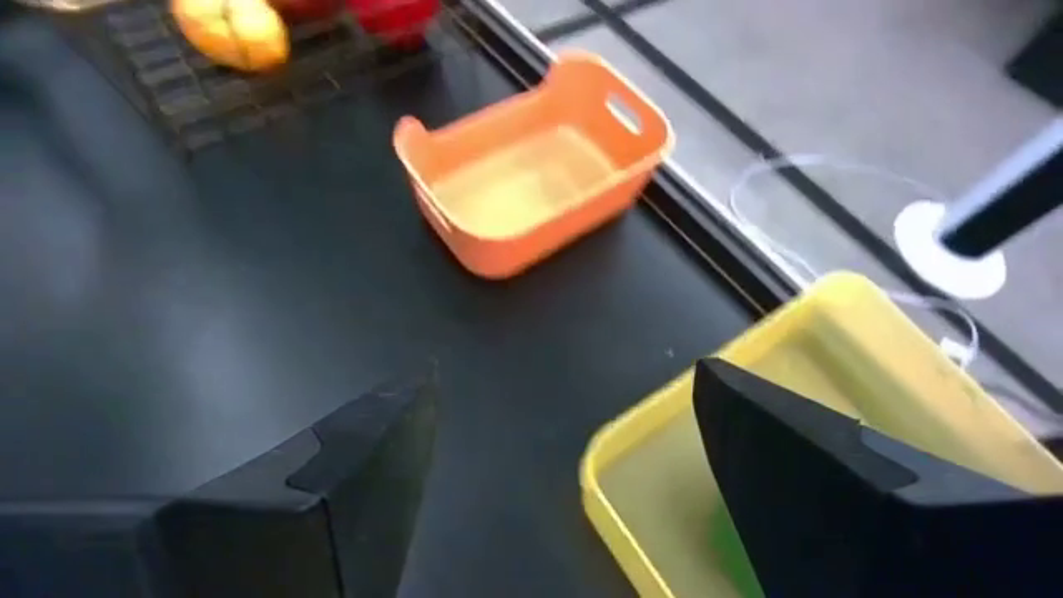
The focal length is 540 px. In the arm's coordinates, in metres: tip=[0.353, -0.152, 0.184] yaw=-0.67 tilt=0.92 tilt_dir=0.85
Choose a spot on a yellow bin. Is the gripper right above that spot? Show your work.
Yellow bin: pixel (839, 348)
Going straight down, the gripper lands at: (526, 531)
Error right in the image ≈ 0.179 m
Error up in the image ≈ 0.096 m
Image right, in the arm's axes = (cos(yaw), sin(yaw)) = (cos(-0.67), sin(-0.67)) = (0.784, -0.621)
Image up, in the arm's axes = (-sin(yaw), cos(yaw)) = (0.621, 0.784)
Move = error right × image right + error up × image up = 0.179 × (0.784, -0.621) + 0.096 × (0.621, 0.784) = (0.200, -0.036) m
Goal = tip + move = (0.353, -0.152) + (0.200, -0.036) = (0.553, -0.188) m
Length of the move = √(0.200² + (-0.036)²) = 0.203 m
Lined up (within 0.02 m)? 0.203 ≥ 0.02, so no
